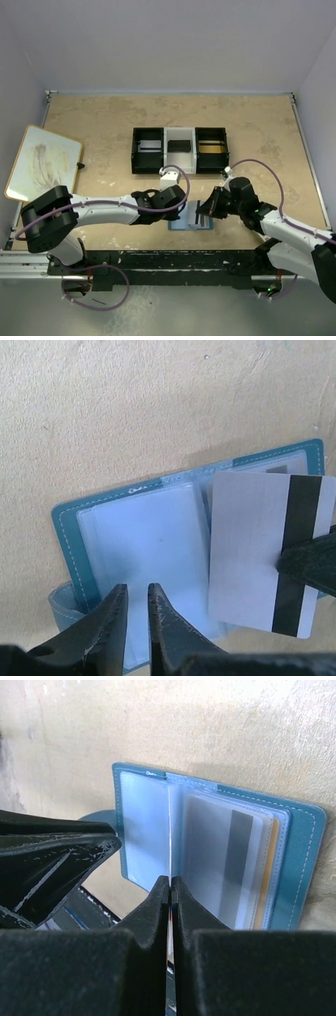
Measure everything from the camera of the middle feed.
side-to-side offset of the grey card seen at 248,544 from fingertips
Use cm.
My estimate is 5.5 cm right.
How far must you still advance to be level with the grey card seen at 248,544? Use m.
Approximately 0.022 m.
